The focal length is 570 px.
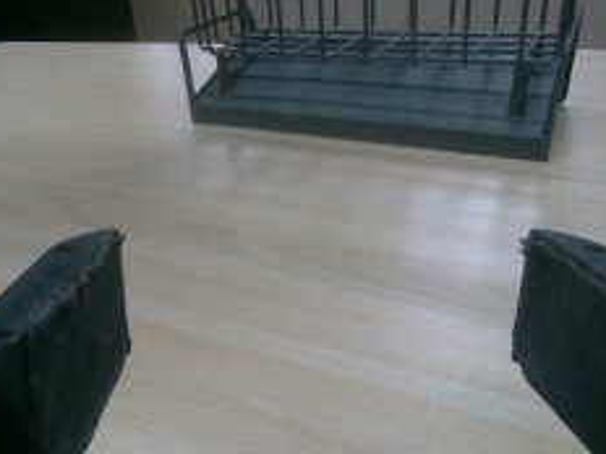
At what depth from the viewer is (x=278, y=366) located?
0.192m

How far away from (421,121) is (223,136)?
4.90 inches

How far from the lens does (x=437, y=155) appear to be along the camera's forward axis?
32.3cm

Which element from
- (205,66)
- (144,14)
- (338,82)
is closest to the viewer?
(338,82)

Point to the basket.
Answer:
(387, 35)

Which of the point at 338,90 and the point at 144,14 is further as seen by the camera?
the point at 144,14

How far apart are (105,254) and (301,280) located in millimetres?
151

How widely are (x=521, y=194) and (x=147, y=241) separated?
180 millimetres

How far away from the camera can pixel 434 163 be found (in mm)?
315

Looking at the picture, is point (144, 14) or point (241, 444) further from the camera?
point (144, 14)

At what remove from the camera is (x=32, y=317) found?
6.4 cm

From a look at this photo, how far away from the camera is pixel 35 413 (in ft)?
0.206

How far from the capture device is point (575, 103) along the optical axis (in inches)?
14.92

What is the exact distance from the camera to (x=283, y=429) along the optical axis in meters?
0.170

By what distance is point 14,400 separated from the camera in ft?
0.202

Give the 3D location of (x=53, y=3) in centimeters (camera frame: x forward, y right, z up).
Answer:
(121.0, -54.9, 49.2)

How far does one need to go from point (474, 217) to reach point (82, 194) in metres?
0.205

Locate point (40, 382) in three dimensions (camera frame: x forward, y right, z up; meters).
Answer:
(0.063, -0.030, -0.018)
